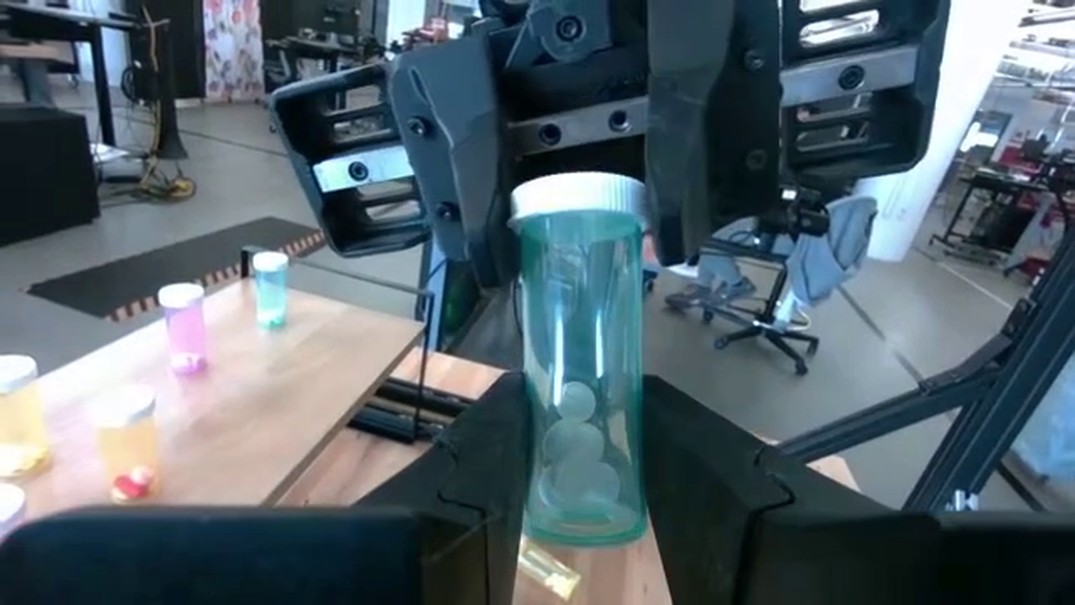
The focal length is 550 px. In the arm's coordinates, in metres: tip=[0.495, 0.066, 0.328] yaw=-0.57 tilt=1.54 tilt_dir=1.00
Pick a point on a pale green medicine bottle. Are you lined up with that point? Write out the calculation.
Pale green medicine bottle: at (578, 363)
Spot straight below the gripper: (591, 401)
Gap right in the image ≈ -0.005 m
Gap up in the image ≈ -0.008 m, ignoring height (the point only appears above the landing spot because of the viewpoint)
Image right, in the arm's axes = (cos(yaw), sin(yaw)) = (cos(-0.57), sin(-0.57)) = (0.842, -0.540)
Image up, in the arm's axes = (-sin(yaw), cos(yaw)) = (0.540, 0.842)
Move = gap right * image right + gap up * image up = -0.005 * (0.842, -0.540) + (-0.008) * (0.540, 0.842) = (-0.009, -0.004) m
New position = tip + move = (0.495, 0.066) + (-0.009, -0.004) = (0.486, 0.062) m
Length of the move = sqrt((-0.009)^2 + (-0.004)^2) = 0.010 m
Lined up (within 0.02 m)? 0.010 < 0.02, so yes
